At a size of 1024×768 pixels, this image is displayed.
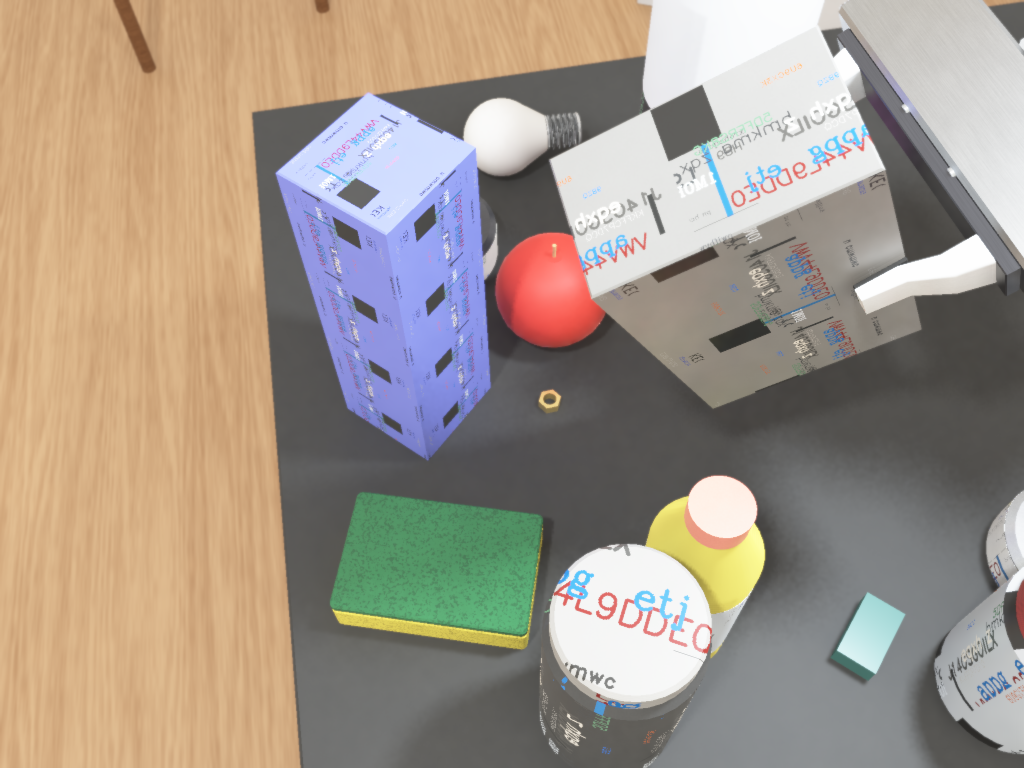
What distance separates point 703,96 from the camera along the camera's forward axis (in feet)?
1.12

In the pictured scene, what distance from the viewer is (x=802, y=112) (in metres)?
0.32

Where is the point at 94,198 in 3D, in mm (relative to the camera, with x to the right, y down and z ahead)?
(-762, -338, 1750)

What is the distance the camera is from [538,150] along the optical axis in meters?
0.71

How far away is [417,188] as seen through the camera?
1.446 ft

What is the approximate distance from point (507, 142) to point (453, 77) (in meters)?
1.30

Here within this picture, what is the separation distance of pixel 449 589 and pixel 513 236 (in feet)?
0.94

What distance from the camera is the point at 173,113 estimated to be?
186.8cm

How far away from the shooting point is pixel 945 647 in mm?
519

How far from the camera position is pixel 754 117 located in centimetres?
32.9

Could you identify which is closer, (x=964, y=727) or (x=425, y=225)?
(x=425, y=225)

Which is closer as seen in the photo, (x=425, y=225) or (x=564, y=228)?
(x=425, y=225)

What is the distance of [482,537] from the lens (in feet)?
1.80

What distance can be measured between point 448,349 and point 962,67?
29.3 centimetres

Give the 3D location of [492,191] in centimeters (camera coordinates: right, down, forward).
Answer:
(-1.5, -14.7, 73.2)

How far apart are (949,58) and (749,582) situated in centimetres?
24.0

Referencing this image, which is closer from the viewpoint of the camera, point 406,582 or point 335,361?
point 406,582
